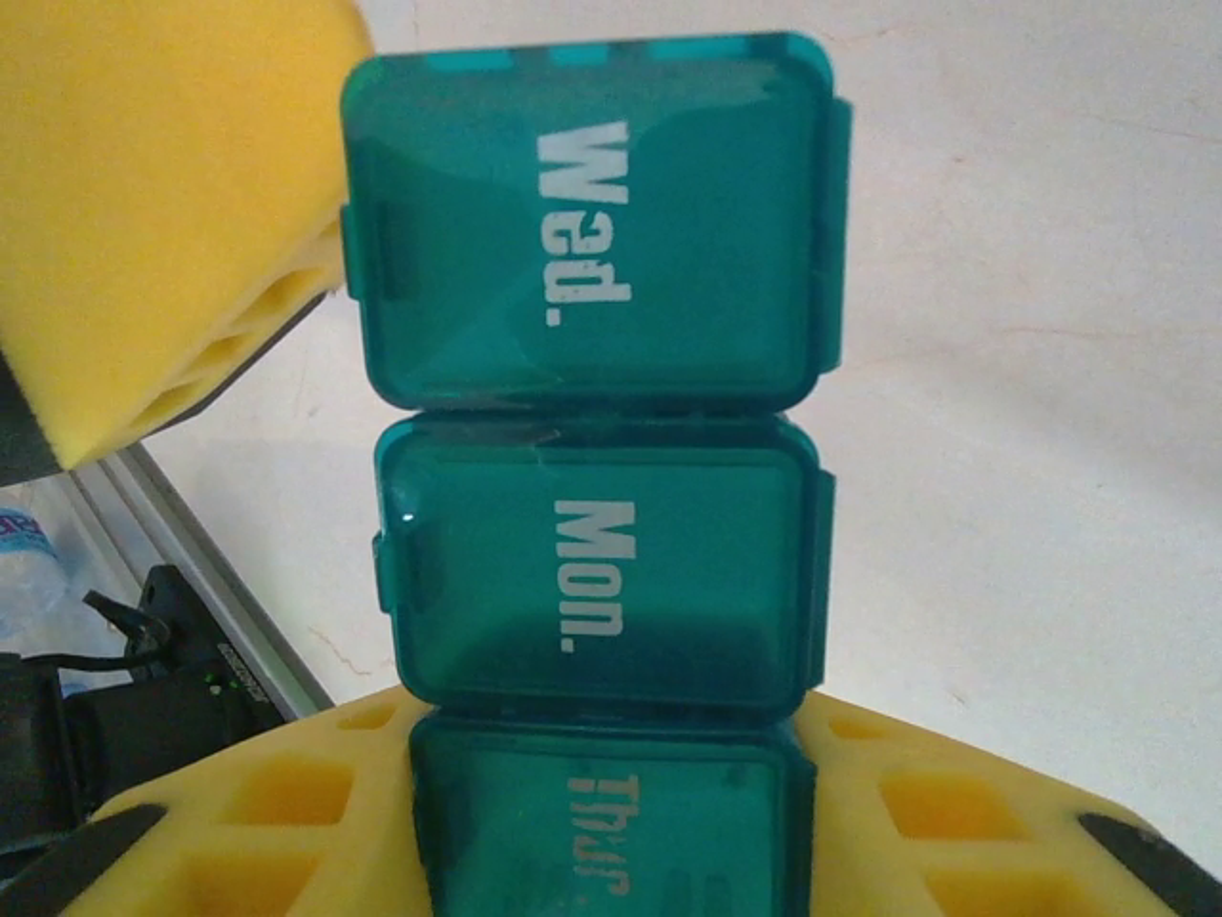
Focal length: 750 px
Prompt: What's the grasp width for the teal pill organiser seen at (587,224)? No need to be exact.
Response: 3 cm

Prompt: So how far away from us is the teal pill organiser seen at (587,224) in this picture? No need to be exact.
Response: 6 cm

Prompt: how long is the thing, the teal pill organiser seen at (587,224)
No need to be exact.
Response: 4 cm

